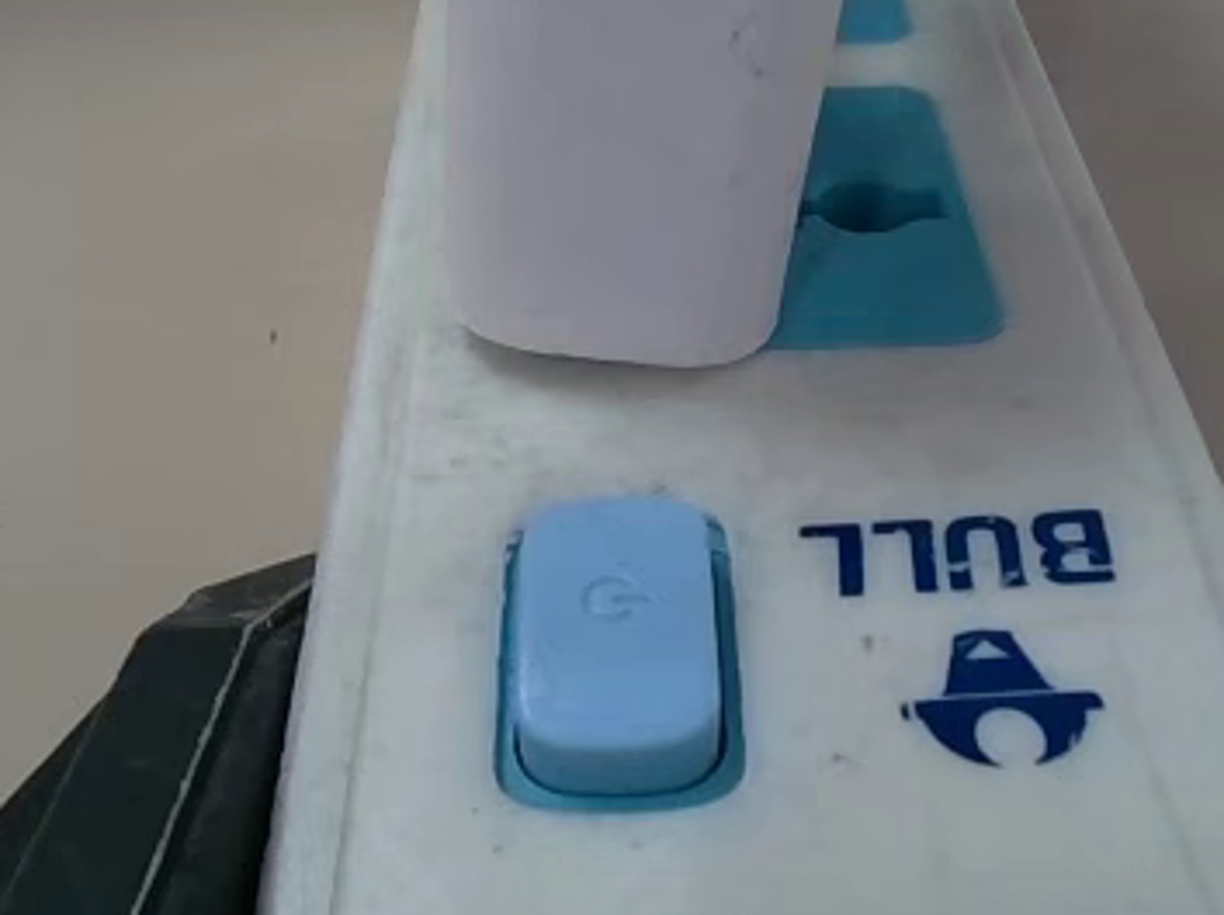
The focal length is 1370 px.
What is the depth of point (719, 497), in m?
0.081
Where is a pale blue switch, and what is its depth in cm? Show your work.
Position in the image: (615, 611)
Edges: (511, 653), (715, 642)
Apparent size = √((715 - 511)² + (653 - 642)²) = 204 px
Physical size ≈ 1.1 cm
Distance from the camera = focal length × physical size / apparent size = 1370 × 1.1 / 204 = 7.4 cm
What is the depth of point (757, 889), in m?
0.065
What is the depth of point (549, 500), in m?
0.081
